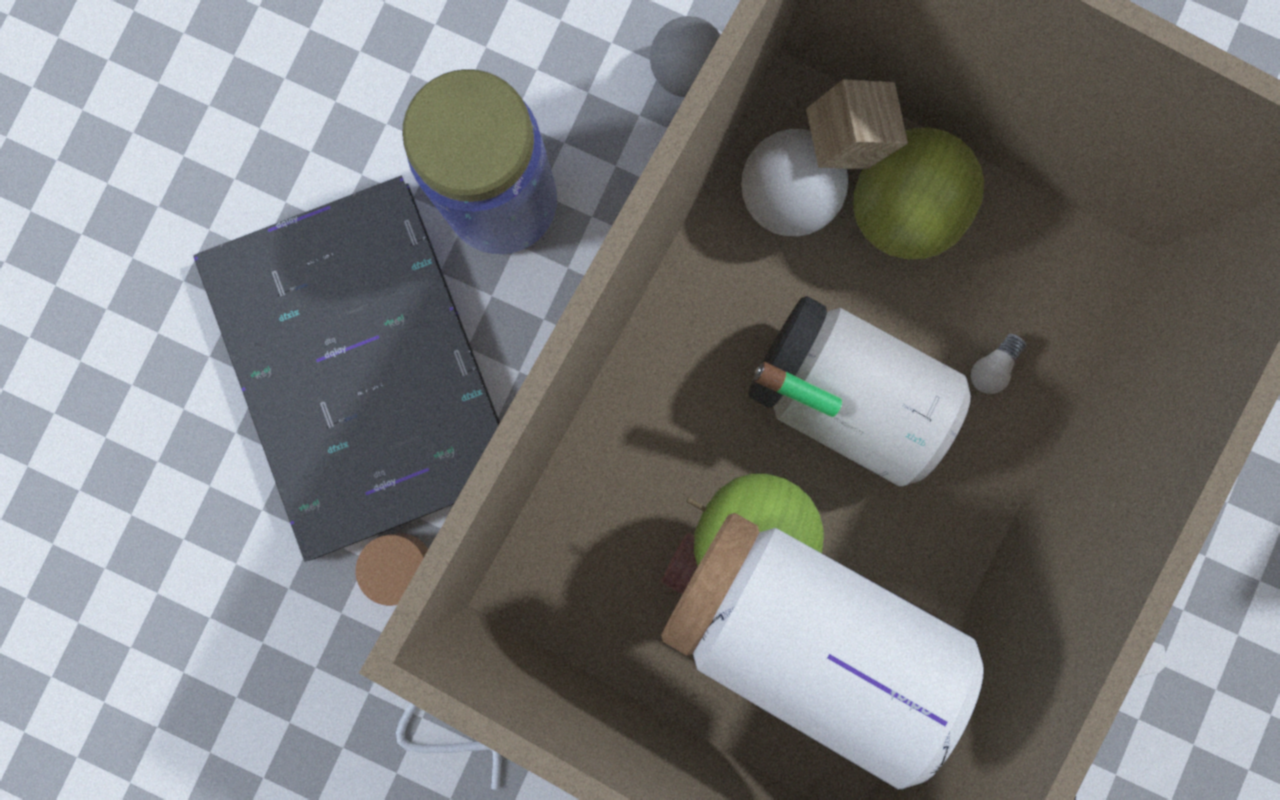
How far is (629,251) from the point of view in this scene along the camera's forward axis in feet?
1.307

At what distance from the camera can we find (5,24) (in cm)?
56.9

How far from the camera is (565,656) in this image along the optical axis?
53.8cm

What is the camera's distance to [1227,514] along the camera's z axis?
21.54 inches

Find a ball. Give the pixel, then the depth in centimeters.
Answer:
(791, 185), 50.3 centimeters

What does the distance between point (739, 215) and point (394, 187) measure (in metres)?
0.194

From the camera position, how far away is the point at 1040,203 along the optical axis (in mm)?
557

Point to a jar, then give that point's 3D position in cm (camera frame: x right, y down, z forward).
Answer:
(874, 389), at (11.6, -0.5, 48.3)

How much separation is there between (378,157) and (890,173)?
28.6 centimetres

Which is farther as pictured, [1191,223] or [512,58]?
[512,58]

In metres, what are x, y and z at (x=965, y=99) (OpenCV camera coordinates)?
(0.169, -0.156, 0.509)

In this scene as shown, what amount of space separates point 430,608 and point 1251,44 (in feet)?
1.817

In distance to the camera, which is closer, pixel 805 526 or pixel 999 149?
pixel 805 526

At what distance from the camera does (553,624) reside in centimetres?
54.0

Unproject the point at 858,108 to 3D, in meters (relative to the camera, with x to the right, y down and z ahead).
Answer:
(0.106, -0.141, 0.475)

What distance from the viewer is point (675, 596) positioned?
1.774 feet

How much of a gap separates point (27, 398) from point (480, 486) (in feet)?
1.096

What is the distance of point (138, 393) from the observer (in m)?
0.552

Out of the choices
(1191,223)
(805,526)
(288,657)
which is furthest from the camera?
(288,657)
